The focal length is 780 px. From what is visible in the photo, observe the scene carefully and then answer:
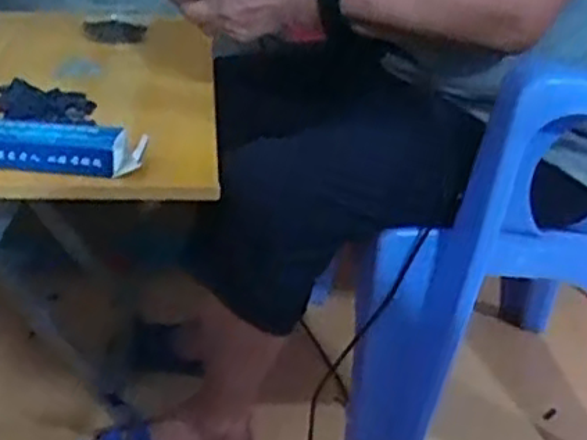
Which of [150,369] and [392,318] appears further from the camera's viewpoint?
[150,369]

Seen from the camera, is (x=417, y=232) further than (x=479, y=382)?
No

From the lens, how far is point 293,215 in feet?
3.045

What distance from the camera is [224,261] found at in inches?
40.25

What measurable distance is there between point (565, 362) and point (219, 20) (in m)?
0.738

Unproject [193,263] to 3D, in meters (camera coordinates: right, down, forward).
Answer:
(-0.136, 0.058, 1.047)

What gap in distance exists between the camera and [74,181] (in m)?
0.686

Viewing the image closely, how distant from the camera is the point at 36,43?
985 mm

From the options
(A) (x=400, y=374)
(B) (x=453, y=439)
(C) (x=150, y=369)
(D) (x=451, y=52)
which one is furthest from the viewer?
(C) (x=150, y=369)

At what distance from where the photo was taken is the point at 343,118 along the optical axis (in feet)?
2.570

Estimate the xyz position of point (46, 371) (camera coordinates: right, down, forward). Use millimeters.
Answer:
(-354, 217, 1098)

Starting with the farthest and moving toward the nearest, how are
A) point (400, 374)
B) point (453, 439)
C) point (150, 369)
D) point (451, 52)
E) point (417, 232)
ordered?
point (150, 369) → point (453, 439) → point (400, 374) → point (417, 232) → point (451, 52)

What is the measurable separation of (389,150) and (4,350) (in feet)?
2.092

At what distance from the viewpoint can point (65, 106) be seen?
81.0 cm

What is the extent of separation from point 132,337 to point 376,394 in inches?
16.14

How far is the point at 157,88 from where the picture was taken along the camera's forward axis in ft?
2.981

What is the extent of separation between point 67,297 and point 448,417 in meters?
0.568

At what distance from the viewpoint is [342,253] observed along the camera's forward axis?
961 mm

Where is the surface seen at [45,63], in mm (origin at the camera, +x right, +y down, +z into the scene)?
(-320, -202, 985)

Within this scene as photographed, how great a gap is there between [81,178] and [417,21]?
0.319 meters

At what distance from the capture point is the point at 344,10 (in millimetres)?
676

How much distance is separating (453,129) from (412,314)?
207 mm

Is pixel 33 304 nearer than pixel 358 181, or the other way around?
pixel 358 181
